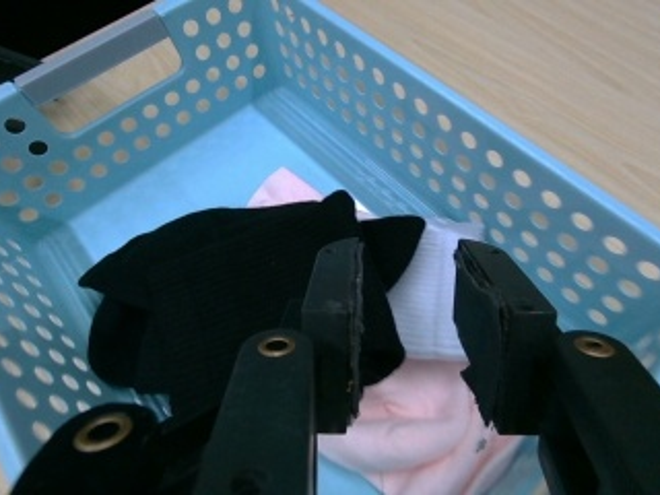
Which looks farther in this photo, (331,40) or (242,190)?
(242,190)

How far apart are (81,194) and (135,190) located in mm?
29

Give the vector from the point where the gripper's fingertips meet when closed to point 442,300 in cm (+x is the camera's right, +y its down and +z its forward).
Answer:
(3.4, 1.8, 9.4)

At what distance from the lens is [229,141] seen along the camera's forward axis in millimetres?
307

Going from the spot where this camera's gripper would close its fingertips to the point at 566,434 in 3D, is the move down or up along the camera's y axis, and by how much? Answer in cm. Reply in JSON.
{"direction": "down", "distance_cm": 2.2}

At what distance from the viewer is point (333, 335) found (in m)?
0.075

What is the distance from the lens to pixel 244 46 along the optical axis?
0.289 m

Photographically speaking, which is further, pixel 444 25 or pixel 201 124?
pixel 444 25

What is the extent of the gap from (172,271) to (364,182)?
0.396 ft

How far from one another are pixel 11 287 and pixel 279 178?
0.466 ft

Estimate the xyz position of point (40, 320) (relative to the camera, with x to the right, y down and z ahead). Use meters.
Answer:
(-0.135, 0.034, 0.222)

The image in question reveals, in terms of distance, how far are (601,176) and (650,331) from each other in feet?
0.432

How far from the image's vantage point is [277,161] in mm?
294

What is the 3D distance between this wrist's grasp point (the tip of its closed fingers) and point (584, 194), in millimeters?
96

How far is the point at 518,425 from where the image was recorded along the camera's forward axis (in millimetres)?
75

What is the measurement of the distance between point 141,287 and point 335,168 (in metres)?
0.131

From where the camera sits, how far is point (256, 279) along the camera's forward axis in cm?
22.0

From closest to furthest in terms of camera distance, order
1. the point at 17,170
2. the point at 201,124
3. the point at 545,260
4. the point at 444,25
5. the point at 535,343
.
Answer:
1. the point at 535,343
2. the point at 545,260
3. the point at 17,170
4. the point at 201,124
5. the point at 444,25

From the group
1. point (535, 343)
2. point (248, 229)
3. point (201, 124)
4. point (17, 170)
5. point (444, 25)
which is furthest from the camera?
point (444, 25)

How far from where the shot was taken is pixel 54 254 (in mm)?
281

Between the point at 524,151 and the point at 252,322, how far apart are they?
0.141 metres

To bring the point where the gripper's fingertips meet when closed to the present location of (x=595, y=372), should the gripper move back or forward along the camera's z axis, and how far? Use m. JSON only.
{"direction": "back", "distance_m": 0.051}

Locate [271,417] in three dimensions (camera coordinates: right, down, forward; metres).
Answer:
(-0.007, 0.021, 0.056)

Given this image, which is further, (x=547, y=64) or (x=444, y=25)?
(x=444, y=25)

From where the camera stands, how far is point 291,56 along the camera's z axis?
0.288m

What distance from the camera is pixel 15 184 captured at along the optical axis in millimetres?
257

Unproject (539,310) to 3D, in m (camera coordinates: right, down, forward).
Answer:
(0.034, 0.010, 0.071)
